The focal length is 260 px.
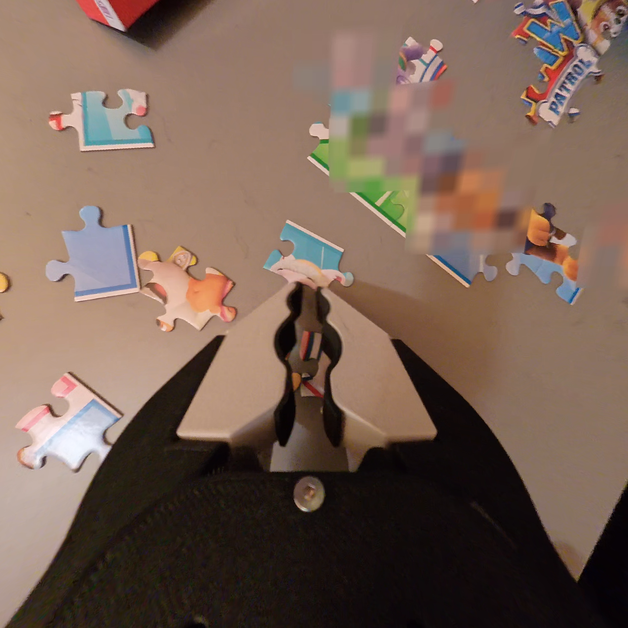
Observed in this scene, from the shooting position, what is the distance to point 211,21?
6.33 inches

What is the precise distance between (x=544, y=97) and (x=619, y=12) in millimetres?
106

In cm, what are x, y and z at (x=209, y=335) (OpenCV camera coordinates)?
(-5.8, 1.2, 14.7)

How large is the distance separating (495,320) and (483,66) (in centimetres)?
17.8

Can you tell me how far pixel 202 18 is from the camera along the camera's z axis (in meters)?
0.160

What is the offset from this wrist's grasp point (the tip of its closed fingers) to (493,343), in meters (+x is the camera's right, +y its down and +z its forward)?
(0.115, 0.034, 0.017)

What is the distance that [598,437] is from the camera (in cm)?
17.4

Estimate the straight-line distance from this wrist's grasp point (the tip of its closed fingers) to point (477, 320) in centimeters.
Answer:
10.8

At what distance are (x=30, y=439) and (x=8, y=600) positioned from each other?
0.239 ft

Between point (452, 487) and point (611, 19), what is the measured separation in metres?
0.361

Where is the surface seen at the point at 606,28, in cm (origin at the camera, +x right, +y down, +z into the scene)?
(22.3, -21.8, 20.1)

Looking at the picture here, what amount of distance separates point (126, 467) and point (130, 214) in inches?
5.47

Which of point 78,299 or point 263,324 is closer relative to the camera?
point 263,324

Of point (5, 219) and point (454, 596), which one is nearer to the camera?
point (454, 596)

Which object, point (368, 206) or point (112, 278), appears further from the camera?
point (368, 206)

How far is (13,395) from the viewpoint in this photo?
0.430 feet

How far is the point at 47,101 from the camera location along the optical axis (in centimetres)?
14.4

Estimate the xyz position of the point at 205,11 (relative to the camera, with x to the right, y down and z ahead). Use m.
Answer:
(-0.066, -0.184, 0.161)

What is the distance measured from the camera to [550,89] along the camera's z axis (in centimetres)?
19.0

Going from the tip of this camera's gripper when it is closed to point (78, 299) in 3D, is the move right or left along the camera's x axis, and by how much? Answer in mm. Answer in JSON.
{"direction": "left", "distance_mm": 124}

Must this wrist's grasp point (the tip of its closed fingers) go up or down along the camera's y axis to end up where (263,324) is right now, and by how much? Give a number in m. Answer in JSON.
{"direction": "down", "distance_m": 0.019}

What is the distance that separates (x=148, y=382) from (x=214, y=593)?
125mm

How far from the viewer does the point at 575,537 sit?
16.6cm

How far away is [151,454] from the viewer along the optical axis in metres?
0.060

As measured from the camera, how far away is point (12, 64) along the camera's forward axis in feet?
0.470

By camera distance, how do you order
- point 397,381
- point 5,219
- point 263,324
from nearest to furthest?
1. point 397,381
2. point 263,324
3. point 5,219

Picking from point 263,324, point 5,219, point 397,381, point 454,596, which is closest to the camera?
point 454,596
